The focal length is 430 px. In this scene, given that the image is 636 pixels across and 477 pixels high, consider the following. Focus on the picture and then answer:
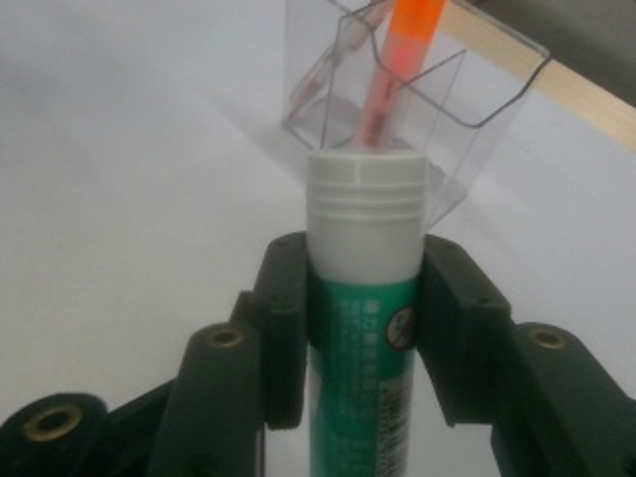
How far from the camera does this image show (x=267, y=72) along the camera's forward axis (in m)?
0.331

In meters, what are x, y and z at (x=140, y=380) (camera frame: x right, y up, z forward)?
(-0.081, -0.065, 0.197)

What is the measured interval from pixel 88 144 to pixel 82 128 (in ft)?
0.052

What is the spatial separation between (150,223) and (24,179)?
0.081 meters

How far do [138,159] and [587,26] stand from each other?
2.192 m

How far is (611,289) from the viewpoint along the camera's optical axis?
0.255m

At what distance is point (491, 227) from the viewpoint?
0.271 metres

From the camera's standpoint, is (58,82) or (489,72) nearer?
(489,72)

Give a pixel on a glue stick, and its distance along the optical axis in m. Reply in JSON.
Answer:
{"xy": [364, 328], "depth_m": 0.075}

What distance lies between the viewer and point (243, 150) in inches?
11.19

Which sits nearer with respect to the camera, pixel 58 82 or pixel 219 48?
pixel 58 82

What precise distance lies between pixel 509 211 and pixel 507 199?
0.034ft

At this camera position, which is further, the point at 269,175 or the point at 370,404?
the point at 269,175

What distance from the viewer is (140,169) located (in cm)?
26.5

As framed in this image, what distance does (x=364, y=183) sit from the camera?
0.068 m

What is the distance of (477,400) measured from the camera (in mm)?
71

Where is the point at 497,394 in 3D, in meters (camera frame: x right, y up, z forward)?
(0.029, -0.025, 0.069)

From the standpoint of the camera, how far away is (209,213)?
0.831ft
